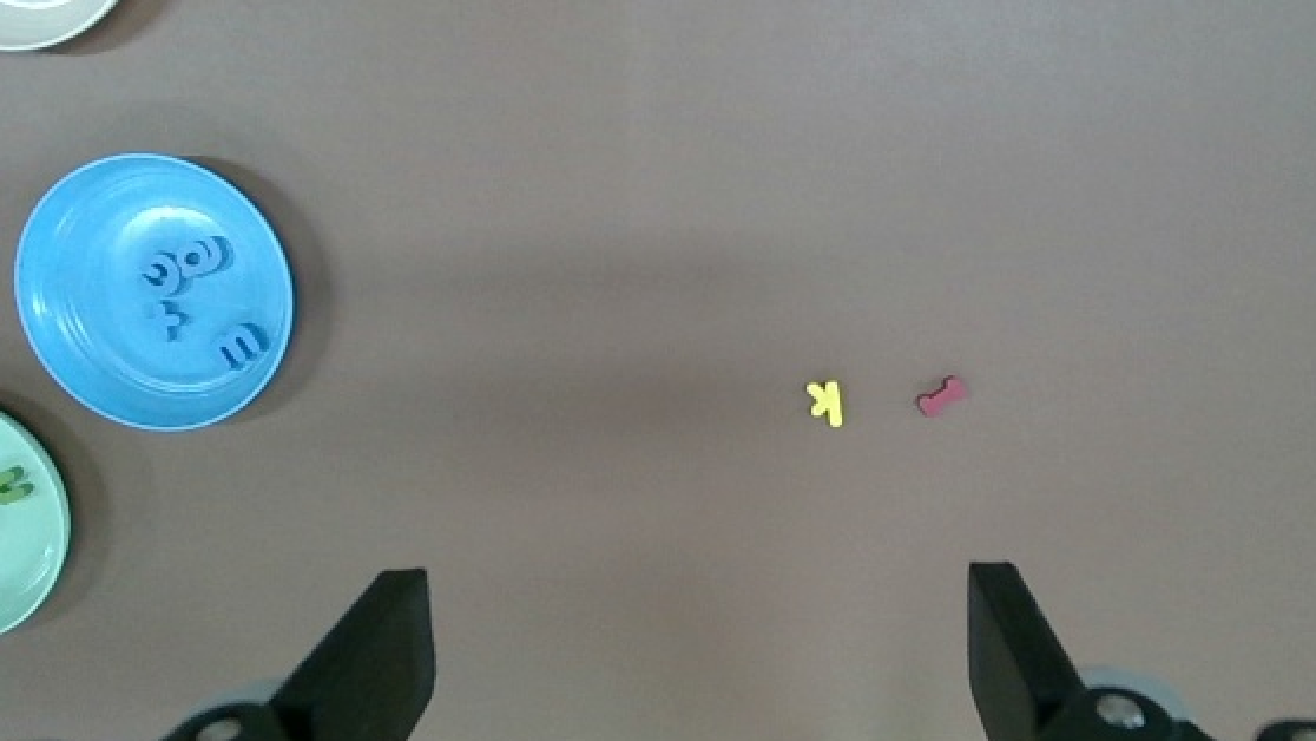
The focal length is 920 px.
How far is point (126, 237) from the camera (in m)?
0.647
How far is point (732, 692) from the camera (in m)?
0.691
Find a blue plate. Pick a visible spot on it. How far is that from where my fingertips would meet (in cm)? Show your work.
Where the fingertips would meet: at (699, 581), depth: about 16.4 cm
Blue plate: at (107, 364), depth: about 65.7 cm
Ahead = object depth - fingertip depth = 65.7 - 16.4 = 49.3 cm
Right of the fingertips: about -46.4 cm
Down from the fingertips: about 2.4 cm
Distance = sqrt(ahead^2 + right^2 + down^2) = sqrt(49.3^2 + (-46.4)^2 + 2.4^2) = 67.7 cm
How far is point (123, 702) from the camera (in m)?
0.712
